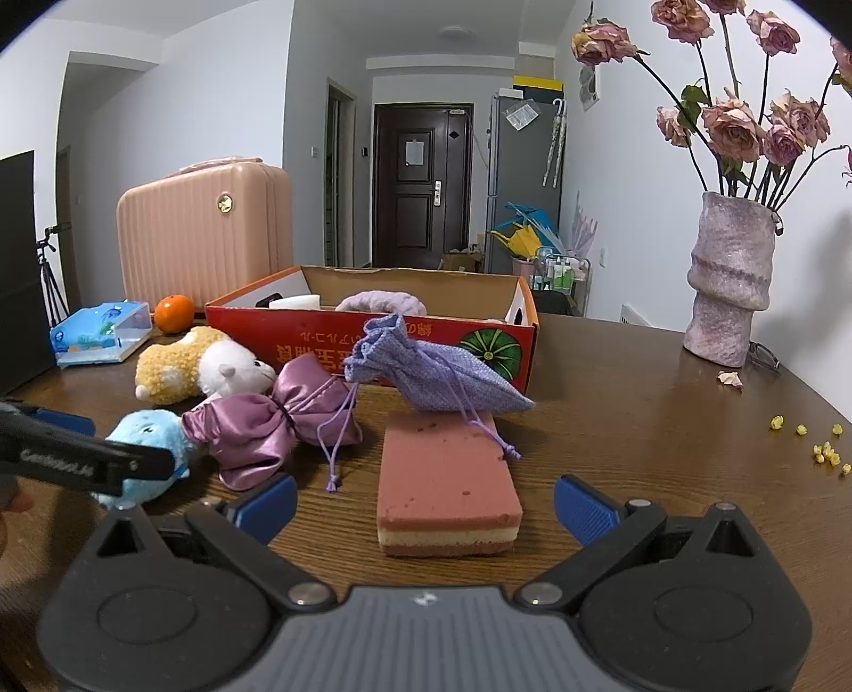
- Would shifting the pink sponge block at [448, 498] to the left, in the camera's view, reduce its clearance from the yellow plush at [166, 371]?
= yes
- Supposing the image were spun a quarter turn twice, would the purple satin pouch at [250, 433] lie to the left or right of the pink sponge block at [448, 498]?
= right
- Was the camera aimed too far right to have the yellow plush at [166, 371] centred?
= yes
